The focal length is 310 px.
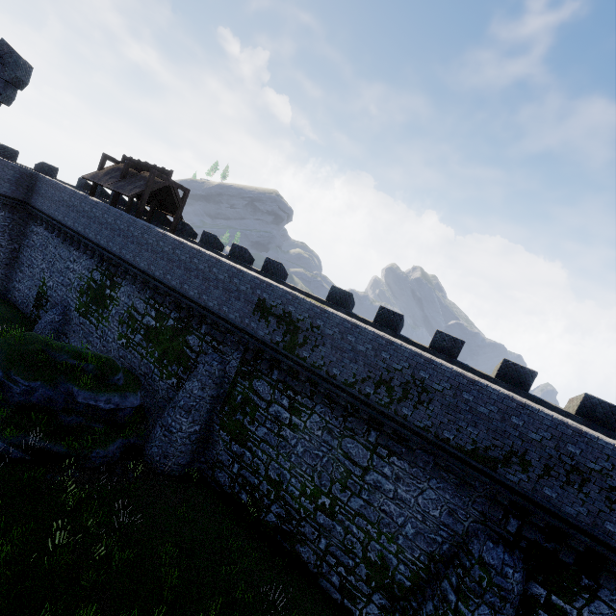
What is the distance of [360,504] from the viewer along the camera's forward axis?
12070 mm

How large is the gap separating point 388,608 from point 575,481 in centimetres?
804

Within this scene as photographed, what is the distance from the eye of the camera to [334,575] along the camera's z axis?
483 inches

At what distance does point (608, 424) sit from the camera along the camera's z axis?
11945 millimetres

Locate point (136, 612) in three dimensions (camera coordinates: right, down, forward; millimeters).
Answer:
(-5029, 8917, 9016)

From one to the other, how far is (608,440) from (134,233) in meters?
23.3

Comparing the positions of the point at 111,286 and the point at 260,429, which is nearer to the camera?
the point at 260,429

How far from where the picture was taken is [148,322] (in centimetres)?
1830

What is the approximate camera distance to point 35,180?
979 inches

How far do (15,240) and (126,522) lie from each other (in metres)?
27.1

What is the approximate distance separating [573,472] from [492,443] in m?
2.09

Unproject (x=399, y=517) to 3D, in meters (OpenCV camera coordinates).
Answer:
(3.41, 7.76, 11.41)

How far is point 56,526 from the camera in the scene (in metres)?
10.6

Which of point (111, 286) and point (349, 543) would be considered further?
point (111, 286)

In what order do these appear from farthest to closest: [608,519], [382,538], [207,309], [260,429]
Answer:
[207,309], [260,429], [382,538], [608,519]

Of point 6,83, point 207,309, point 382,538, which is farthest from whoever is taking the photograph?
point 6,83

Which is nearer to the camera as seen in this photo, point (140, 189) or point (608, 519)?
point (608, 519)

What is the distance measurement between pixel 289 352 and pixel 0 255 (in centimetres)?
2855

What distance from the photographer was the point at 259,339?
14.2 meters

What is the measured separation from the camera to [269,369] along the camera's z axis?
14422 millimetres

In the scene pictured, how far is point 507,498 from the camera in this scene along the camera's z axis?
9758mm

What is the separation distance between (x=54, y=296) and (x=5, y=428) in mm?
13916

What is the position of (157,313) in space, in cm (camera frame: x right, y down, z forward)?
(-883, 31, 1805)
